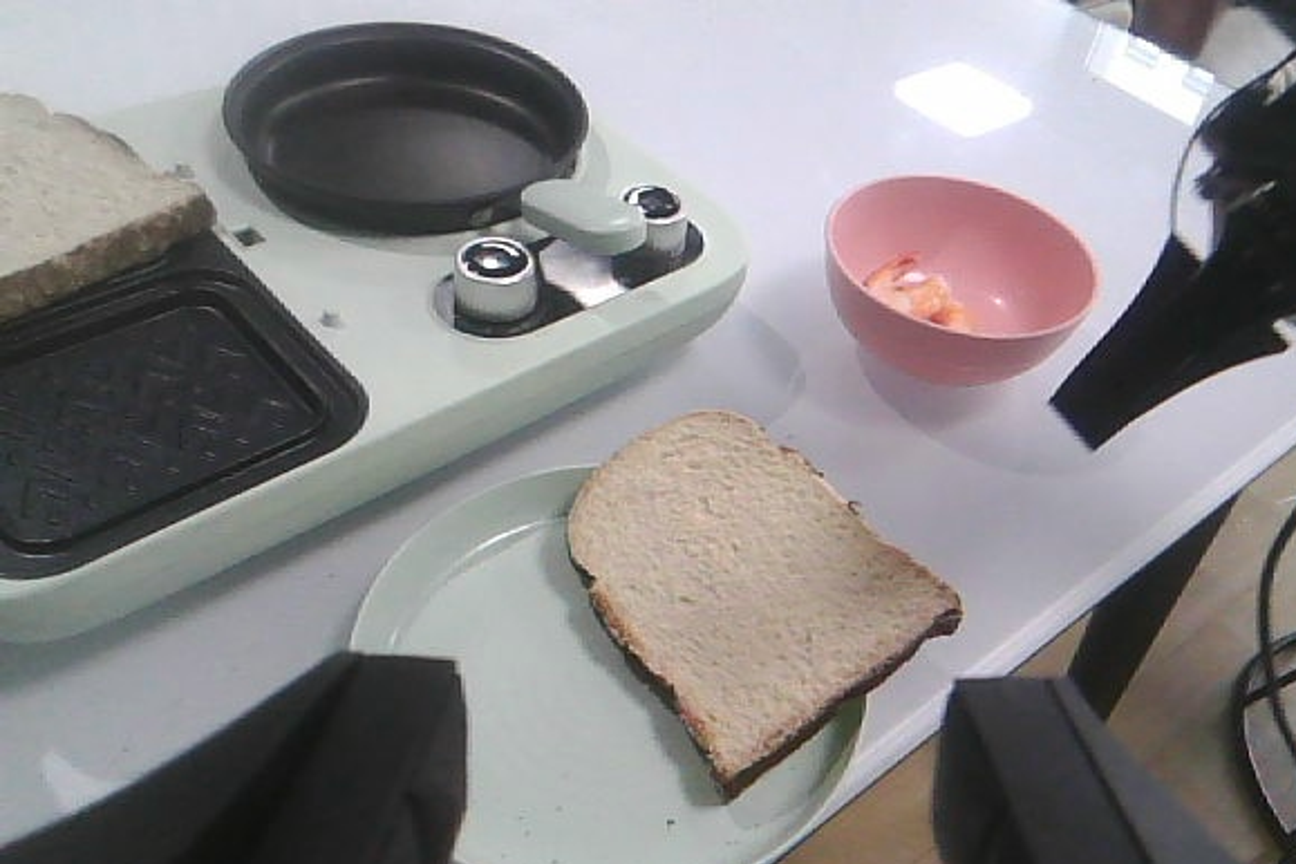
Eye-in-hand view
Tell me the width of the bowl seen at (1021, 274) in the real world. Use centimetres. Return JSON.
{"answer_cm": 13.3}
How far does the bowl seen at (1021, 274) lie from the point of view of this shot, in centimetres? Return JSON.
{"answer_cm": 57.6}
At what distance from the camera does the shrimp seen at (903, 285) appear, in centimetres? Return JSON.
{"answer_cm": 57.8}
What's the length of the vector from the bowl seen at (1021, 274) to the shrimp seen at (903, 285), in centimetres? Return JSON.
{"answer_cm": 6.2}
